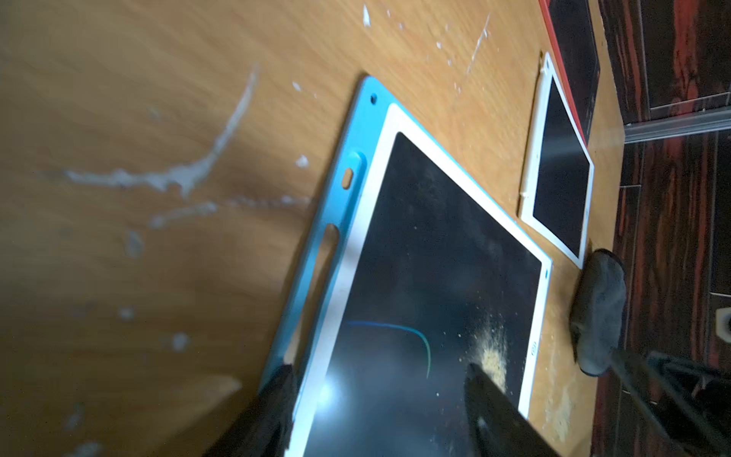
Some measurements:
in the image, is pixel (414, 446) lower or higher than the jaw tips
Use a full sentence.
In the image, pixel (414, 446) appears lower than the jaw tips.
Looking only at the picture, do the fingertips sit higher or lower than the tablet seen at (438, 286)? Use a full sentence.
The fingertips are lower in the picture.
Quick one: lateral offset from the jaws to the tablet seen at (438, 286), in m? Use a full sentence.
The arm's lateral step to align the jaws with the tablet seen at (438, 286) is 0.039 m to the right.
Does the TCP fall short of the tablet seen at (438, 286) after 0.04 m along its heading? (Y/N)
Y
